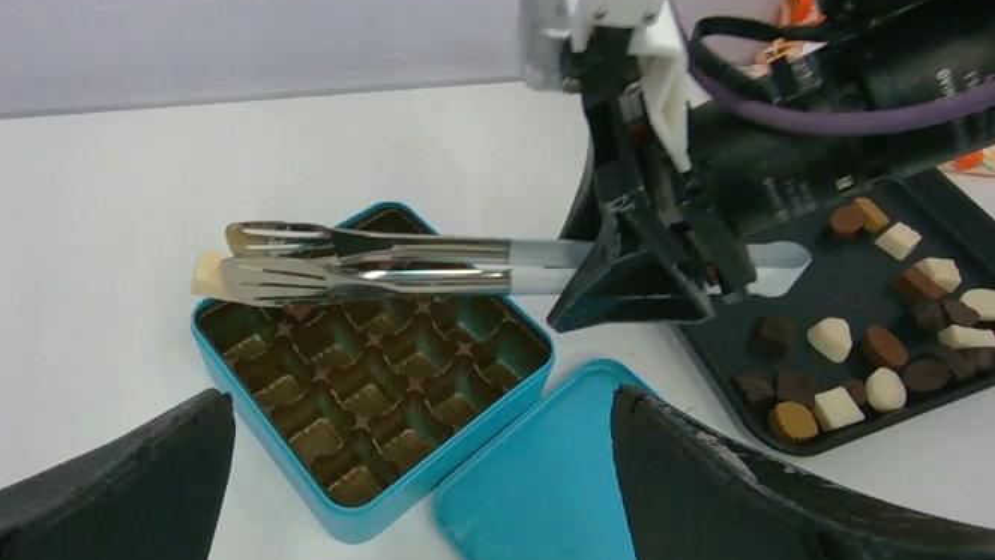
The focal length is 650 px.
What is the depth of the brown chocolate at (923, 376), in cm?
46.0
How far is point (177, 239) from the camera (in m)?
0.532
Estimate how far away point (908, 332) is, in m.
0.524
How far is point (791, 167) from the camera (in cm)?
23.2
